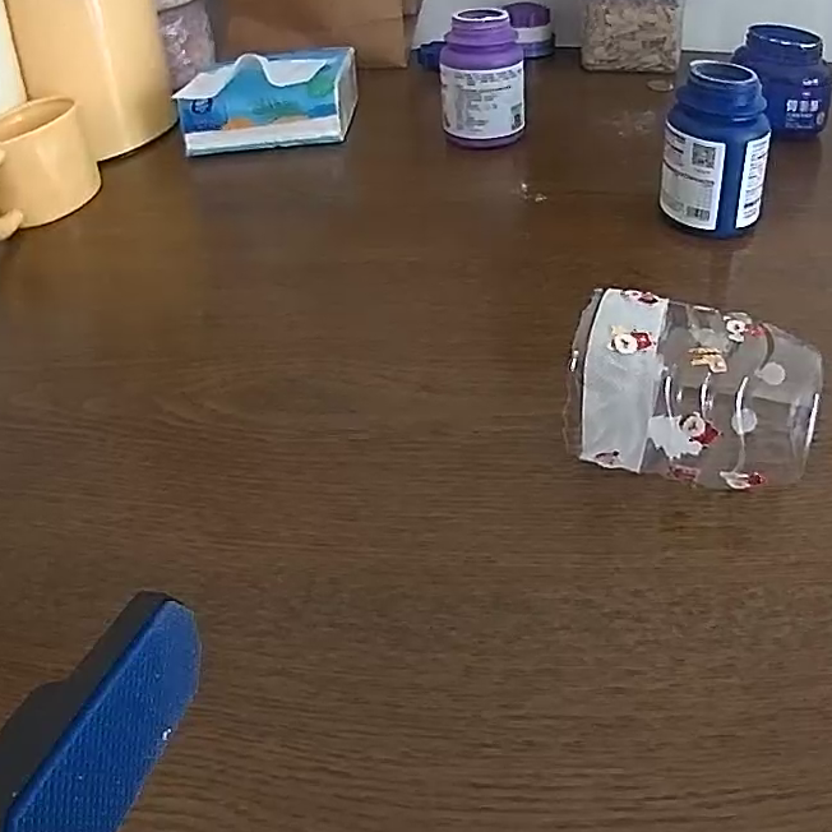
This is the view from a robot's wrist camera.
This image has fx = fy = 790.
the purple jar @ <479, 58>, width 6.1 cm
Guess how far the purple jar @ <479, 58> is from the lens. 53.3 cm
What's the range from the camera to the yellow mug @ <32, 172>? 49.0 cm
